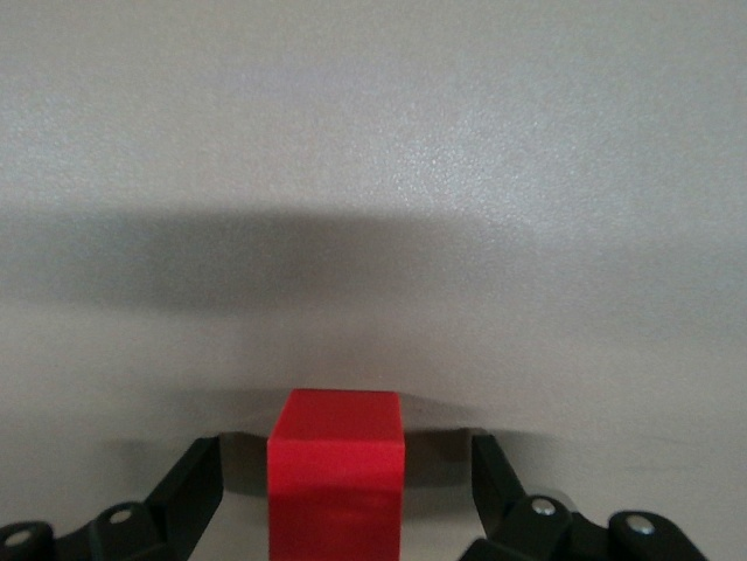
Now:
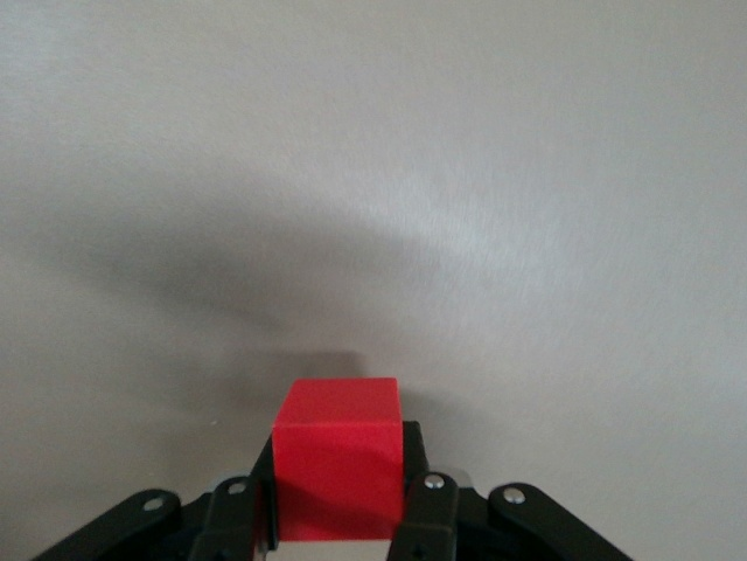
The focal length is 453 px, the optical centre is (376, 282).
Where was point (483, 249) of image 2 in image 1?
[494, 116]
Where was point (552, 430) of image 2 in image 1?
[660, 316]
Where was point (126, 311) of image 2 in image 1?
[95, 352]
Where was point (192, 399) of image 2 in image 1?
[209, 427]
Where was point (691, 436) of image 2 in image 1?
out of view
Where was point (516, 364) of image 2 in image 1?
[586, 248]
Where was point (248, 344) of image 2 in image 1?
[248, 340]
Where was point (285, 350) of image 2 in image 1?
[294, 332]
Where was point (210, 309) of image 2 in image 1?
[188, 314]
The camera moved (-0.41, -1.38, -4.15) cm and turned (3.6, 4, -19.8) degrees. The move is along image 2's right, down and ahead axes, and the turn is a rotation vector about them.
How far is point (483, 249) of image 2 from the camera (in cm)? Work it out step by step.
Same point in image 1: (494, 116)
Lens distortion: small
With the camera's turn undone = (494, 116) rotated by (-3.6, -4, 19.8) degrees = (502, 192)
Shift in y = 192 - 249 = -57 px
Pixels from centre = 192 - 282 = -90 px
Depth = (focal length · move down - pixels from centre · move ahead) / shift = (453 · (-1.38) - (-90) · (-4.15)) / (-57) = (-625.14 - 373.5) / (-57) = -998.64 / (-57) = 17.5 cm
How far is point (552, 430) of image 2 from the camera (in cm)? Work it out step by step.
Same point in image 1: (660, 316)
Lens distortion: small
With the camera's turn undone = (660, 316) rotated by (-3.6, -4, 19.8) degrees = (590, 429)
Shift in x = 590 - 552 = 38 px
Pixels from centre = 590 - 376 = 214 px
Depth = (focal length · move right - pixels from centre · move ahead) / shift = (453 · (-0.41) - 214 · (-4.15)) / 38 = (-185.73 - (-888.1)) / 38 = 702.37 / 38 = 18.5 cm
